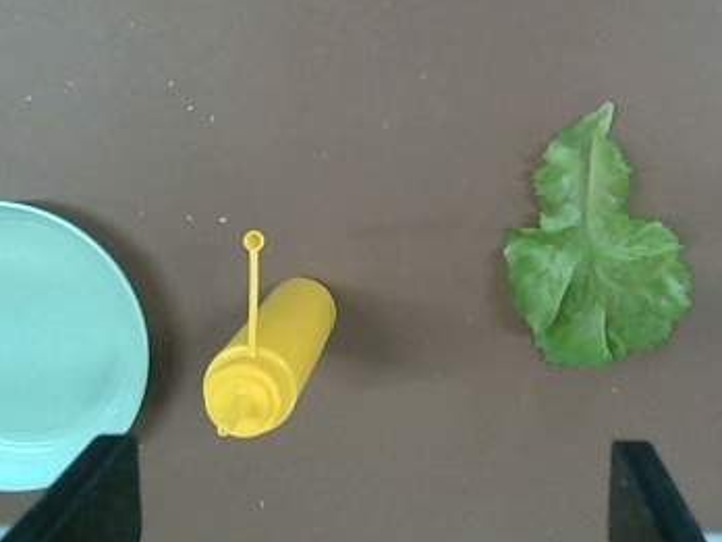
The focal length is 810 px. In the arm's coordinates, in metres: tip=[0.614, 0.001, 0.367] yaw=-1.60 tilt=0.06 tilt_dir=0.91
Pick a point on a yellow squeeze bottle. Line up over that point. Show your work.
Yellow squeeze bottle: pixel (256, 378)
Going straight down, the gripper lands at: (439, 210)
Gap right in the image ≈ -0.085 m
Gap up in the image ≈ -0.062 m
Image right, in the arm's axes = (cos(yaw), sin(yaw)) = (cos(-1.60), sin(-1.60)) = (-0.029, -1.000)
Image up, in the arm's axes = (-sin(yaw), cos(yaw)) = (1.000, -0.029)
Move = gap right × image right + gap up × image up = -0.085 × (-0.029, -1.000) + (-0.062) × (1.000, -0.029) = (-0.060, 0.087) m
Goal = tip + move = (0.614, 0.001) + (-0.060, 0.087) = (0.554, 0.088) m
Distance to move = √((-0.060)² + 0.087²) = 0.106 m
Lined up before moving (within 0.02 m)? 0.106 ≥ 0.02, so no
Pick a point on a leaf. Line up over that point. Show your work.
Leaf: pixel (602, 281)
Going straight down, the gripper lands at: (439, 210)
Gap right in the image ≈ 0.106 m
Gap up in the image ≈ -0.046 m
Image right, in the arm's axes = (cos(yaw), sin(yaw)) = (cos(-1.60), sin(-1.60)) = (-0.029, -1.000)
Image up, in the arm's axes = (-sin(yaw), cos(yaw)) = (1.000, -0.029)
Move = gap right × image right + gap up × image up = 0.106 × (-0.029, -1.000) + (-0.046) × (1.000, -0.029) = (-0.049, -0.105) m
Goal = tip + move = (0.614, 0.001) + (-0.049, -0.105) = (0.565, -0.104) m
Distance to move = √((-0.049)² + (-0.105)²) = 0.116 m
Lined up before moving (within 0.02 m)? 0.116 ≥ 0.02, so no
